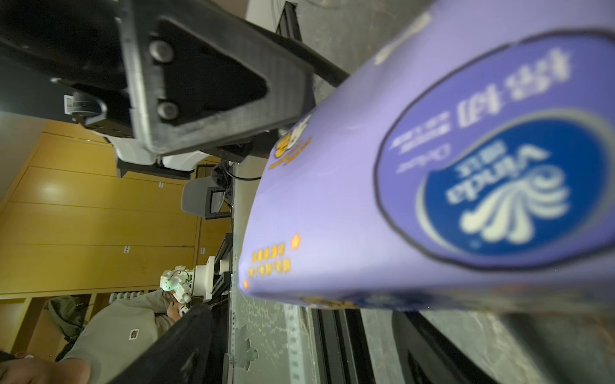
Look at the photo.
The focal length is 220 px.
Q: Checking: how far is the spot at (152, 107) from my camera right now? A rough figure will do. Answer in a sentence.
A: Its depth is about 9cm.
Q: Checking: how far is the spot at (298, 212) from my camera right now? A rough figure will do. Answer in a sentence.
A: Its depth is about 7cm.
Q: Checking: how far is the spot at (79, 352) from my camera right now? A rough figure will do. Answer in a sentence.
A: Its depth is about 83cm.
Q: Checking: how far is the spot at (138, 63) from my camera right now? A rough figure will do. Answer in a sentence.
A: Its depth is about 9cm.
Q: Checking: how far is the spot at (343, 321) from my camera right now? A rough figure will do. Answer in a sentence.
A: Its depth is about 19cm.
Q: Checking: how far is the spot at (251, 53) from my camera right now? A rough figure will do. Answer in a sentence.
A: Its depth is about 8cm.
